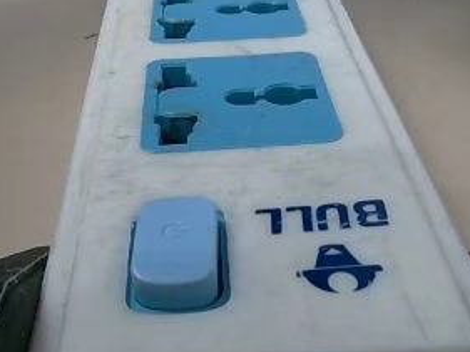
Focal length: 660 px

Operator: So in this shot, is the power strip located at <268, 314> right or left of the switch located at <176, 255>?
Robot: right
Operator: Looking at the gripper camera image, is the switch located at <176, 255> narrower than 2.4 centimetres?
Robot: Yes.
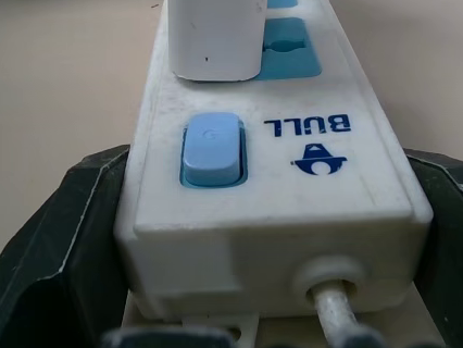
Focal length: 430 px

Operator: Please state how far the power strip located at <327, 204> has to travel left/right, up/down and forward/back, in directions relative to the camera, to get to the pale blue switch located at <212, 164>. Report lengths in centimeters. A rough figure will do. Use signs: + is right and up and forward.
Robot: [-2, +1, +0]
